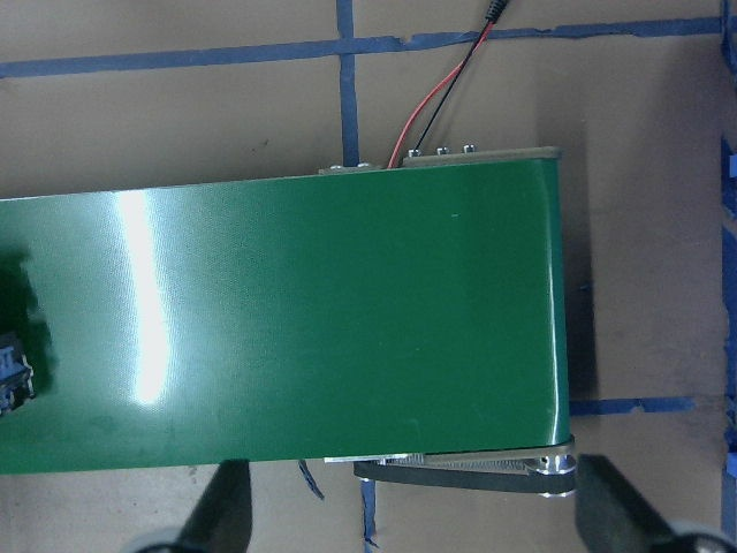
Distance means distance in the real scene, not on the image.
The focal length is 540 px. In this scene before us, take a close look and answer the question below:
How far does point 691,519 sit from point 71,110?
1.609ft

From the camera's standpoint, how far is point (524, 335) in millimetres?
280

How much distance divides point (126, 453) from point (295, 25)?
273 millimetres

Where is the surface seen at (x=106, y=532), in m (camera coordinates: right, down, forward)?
(-0.183, 0.178, 0.370)

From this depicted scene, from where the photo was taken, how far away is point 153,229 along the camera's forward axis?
282mm

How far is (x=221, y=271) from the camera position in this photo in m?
0.283

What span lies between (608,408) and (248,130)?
29.6 centimetres

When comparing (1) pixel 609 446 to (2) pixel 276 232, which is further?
(1) pixel 609 446

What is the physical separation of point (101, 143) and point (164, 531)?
26.6 centimetres

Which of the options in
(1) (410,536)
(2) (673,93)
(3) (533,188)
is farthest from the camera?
(1) (410,536)

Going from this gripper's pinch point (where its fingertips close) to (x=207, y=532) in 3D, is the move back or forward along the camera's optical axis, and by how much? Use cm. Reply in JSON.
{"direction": "back", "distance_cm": 4.9}

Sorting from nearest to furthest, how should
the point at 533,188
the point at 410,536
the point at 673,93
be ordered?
the point at 533,188, the point at 673,93, the point at 410,536

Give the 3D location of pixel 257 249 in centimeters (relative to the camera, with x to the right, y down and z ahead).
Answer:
(-6.0, -1.4, 28.1)

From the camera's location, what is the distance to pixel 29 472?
0.957 ft

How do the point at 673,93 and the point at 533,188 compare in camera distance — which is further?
the point at 673,93

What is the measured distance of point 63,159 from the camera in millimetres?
351

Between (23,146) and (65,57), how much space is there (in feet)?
0.213

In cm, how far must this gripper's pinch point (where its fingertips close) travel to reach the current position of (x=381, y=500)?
22.2

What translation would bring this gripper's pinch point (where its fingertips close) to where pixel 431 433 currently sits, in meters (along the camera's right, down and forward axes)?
(0.020, 0.025, 0.123)

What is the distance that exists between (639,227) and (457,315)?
0.490 feet

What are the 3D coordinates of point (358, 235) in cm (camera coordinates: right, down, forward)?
(-0.6, -2.1, 27.8)

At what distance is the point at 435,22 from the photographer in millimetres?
336

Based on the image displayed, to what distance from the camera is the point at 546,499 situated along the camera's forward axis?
0.358 m

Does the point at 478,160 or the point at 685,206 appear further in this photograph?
the point at 685,206

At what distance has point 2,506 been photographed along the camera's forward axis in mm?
371

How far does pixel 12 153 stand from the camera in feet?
1.156

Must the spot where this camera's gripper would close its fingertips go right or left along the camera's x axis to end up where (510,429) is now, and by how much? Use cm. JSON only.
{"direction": "right", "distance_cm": 6.2}
